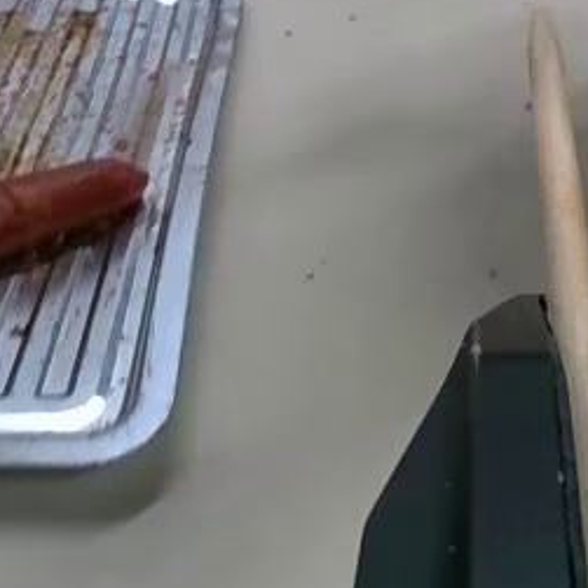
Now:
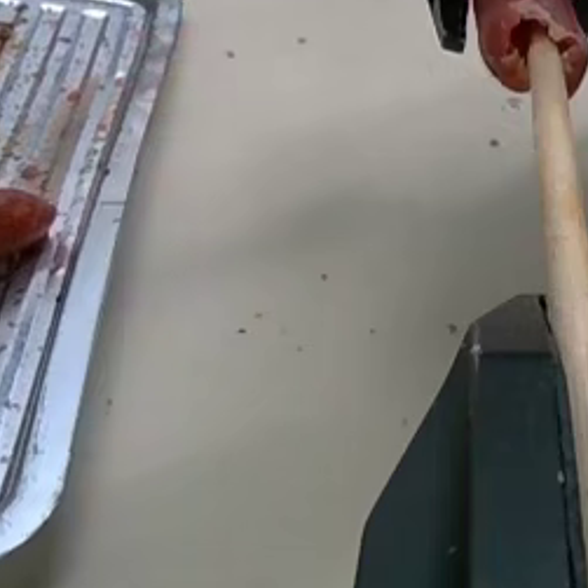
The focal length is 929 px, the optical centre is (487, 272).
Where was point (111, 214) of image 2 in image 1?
[196, 177]
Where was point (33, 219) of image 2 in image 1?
[130, 183]
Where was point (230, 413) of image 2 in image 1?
[305, 344]
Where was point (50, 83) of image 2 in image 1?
[132, 64]
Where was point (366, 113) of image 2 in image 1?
[412, 84]
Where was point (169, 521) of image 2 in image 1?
[259, 429]
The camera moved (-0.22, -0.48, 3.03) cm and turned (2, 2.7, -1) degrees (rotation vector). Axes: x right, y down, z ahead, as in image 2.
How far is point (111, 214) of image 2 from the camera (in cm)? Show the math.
Same point in image 1: (196, 177)
Lens distortion: small
With the camera's turn undone = (196, 177) rotated by (-2, -2.7, 1) degrees = (150, 203)
Disparity in x = 150 − 111 = 39 px
Pixels from centre = 150 − 487 = -337 px
Depth = (focal length × move right − pixels from centre × move ahead) ÷ disparity = (929 × (-0.22) − (-337) × 3.03) ÷ 39 = (-204.38 − (-1021.11)) ÷ 39 = 816.73 ÷ 39 = 20.9 cm
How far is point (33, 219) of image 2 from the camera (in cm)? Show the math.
Same point in image 1: (130, 183)
Lens distortion: small
With the camera's turn undone = (130, 183) rotated by (-2, -2.7, 1) degrees = (81, 208)
Disparity in x = 81 − 33 = 48 px
Pixels from centre = 81 − 487 = -406 px
Depth = (focal length × move right − pixels from centre × move ahead) ÷ disparity = (929 × (-0.22) − (-406) × 3.03) ÷ 48 = (-204.38 − (-1230.18)) ÷ 48 = 1025.8 ÷ 48 = 21.4 cm
